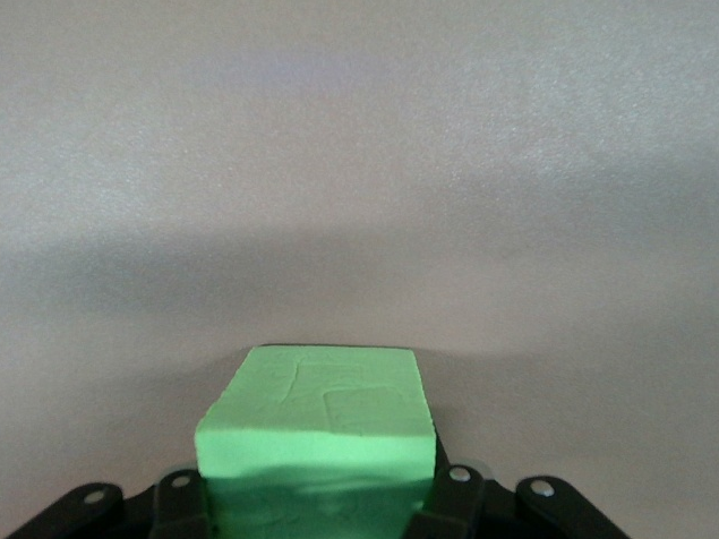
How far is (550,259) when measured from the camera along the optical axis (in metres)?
0.157

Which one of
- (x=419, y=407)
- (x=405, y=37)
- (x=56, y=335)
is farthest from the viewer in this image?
(x=56, y=335)

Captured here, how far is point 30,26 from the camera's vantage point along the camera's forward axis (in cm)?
15.0

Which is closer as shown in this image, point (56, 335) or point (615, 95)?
point (615, 95)

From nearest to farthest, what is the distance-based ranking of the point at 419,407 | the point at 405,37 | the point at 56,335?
the point at 419,407, the point at 405,37, the point at 56,335

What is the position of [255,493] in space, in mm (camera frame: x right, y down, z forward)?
(-26, 55, 107)

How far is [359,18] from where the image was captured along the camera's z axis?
0.478 ft

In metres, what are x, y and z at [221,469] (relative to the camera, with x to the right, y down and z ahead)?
(-0.034, 0.049, 0.107)

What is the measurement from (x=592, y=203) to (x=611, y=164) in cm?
1.4

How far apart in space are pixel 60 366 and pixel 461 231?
164 mm

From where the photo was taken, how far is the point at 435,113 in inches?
5.90

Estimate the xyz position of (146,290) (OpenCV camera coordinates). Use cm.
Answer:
(-8.0, 0.8, 16.5)

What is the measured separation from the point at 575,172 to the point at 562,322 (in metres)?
0.054

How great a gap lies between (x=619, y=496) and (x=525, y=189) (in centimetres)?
12.9

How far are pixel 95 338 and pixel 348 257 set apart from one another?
10.4 cm

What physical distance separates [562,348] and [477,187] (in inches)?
2.69

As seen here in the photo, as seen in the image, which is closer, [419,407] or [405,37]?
[419,407]

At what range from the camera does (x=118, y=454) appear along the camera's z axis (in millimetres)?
178

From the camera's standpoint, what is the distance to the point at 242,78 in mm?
150

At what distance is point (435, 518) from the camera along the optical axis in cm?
8.9

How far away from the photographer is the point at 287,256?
0.527 feet

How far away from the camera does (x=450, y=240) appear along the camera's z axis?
0.157 meters
